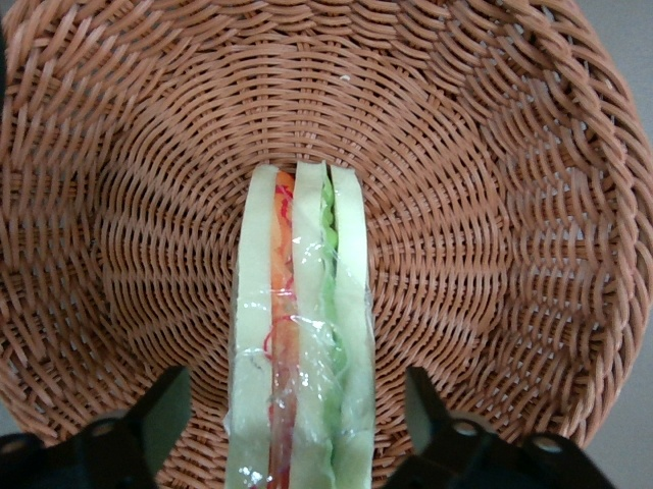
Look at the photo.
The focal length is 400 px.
The estimated depth of the basket @ (x=490, y=204) from the camera is 19.0 cm.
The surface at (x=525, y=49) sits 14.3 cm from the camera.
In this image, the depth of the surface at (x=207, y=351) is roughly 21.9 cm.
The surface at (x=279, y=247) sits 15.1 cm from the camera.
Looking at the surface at (x=444, y=129) and the surface at (x=611, y=469), the one further back is the surface at (x=611, y=469).
The surface at (x=434, y=211) has a depth from the camera of 19.2 cm.
The camera sees the surface at (x=596, y=154) at a depth of 14.7 cm.
The 3D distance between the surface at (x=444, y=129) and the surface at (x=525, y=49) comes to 4.9 cm.
